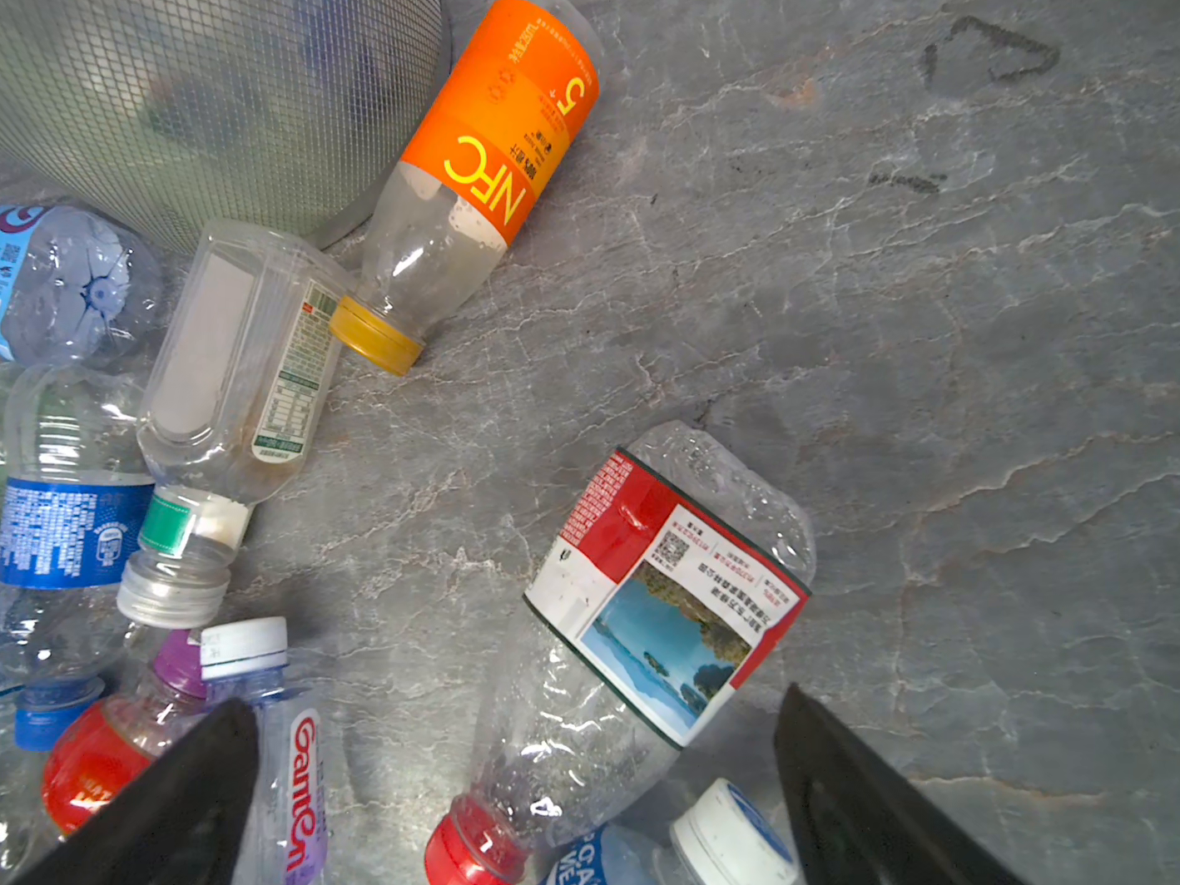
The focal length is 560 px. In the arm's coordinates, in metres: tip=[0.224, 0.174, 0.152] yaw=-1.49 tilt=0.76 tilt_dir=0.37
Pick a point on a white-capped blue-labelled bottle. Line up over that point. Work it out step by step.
White-capped blue-labelled bottle: pixel (716, 880)
Where the gripper would land: (586, 651)
Offset right in the image: about 0.034 m
Offset up in the image: about -0.058 m
Image right, in the arm's axes = (cos(yaw), sin(yaw)) = (cos(-1.49), sin(-1.49)) = (0.081, -0.997)
Image up, in the arm's axes = (-sin(yaw), cos(yaw)) = (0.997, 0.081)
Move = offset right * image right + offset up * image up = 0.034 * (0.081, -0.997) + (-0.058) * (0.997, 0.081) = (-0.055, -0.039) m
Target = tip + move = (0.224, 0.174) + (-0.055, -0.039) = (0.169, 0.135) m
Length of the move = sqrt((-0.055)^2 + (-0.039)^2) = 0.067 m
Already lined up (within 0.02 m)? 0.067 >= 0.02, so no
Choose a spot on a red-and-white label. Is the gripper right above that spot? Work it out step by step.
Red-and-white label: pixel (671, 603)
Where the gripper would land: (586, 651)
Offset right in the image: about 0.028 m
Offset up in the image: about 0.014 m
Image right, in the arm's axes = (cos(yaw), sin(yaw)) = (cos(-1.49), sin(-1.49)) = (0.081, -0.997)
Image up, in the arm's axes = (-sin(yaw), cos(yaw)) = (0.997, 0.081)
Move = offset right * image right + offset up * image up = 0.028 * (0.081, -0.997) + 0.014 * (0.997, 0.081) = (0.016, -0.027) m
Target = tip + move = (0.224, 0.174) + (0.016, -0.027) = (0.240, 0.147) m
Length of the move = sqrt(0.016^2 + (-0.027)^2) = 0.031 m
Lined up (within 0.02 m)? 0.031 >= 0.02, so no
